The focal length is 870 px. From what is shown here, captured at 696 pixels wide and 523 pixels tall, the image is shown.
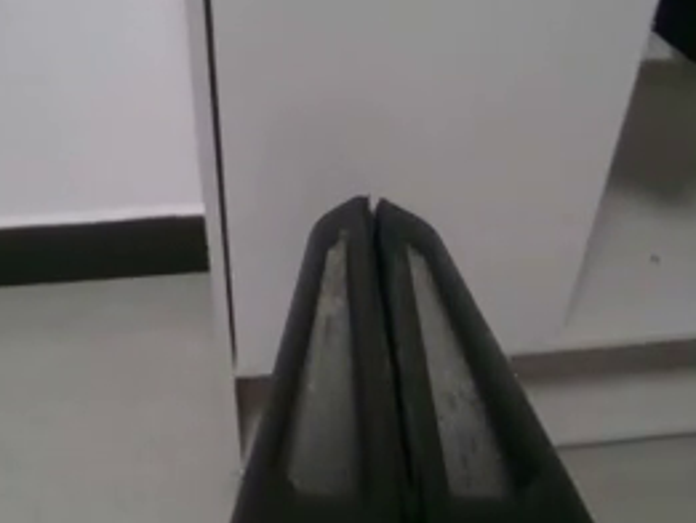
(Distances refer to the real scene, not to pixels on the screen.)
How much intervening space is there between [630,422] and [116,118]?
501mm

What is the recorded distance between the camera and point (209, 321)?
80.7cm

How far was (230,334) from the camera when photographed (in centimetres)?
55.2

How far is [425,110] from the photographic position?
0.471 metres

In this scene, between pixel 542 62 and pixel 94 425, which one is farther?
pixel 94 425

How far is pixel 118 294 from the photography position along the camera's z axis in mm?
826

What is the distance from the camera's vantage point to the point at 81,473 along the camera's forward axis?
0.689 m

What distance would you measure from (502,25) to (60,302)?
53.3cm

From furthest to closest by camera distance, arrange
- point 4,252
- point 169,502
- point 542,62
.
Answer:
point 4,252 → point 169,502 → point 542,62

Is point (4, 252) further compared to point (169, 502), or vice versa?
point (4, 252)

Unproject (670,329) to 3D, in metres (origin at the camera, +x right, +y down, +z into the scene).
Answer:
(0.235, 0.050, 0.653)

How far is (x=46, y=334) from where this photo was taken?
786mm

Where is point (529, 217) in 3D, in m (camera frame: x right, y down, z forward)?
(0.109, -0.027, 0.541)

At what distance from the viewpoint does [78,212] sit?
2.604 ft

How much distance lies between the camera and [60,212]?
0.790m

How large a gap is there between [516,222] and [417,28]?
15.6cm

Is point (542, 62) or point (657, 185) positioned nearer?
point (542, 62)

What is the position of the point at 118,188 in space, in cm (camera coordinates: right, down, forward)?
(-21.0, -6.7, 78.7)

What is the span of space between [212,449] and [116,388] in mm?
108

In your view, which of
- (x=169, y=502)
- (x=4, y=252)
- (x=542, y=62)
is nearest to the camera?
(x=542, y=62)

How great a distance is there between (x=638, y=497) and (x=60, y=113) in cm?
57.0

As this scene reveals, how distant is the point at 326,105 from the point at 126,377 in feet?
1.310

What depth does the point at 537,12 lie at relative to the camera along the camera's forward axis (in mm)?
445
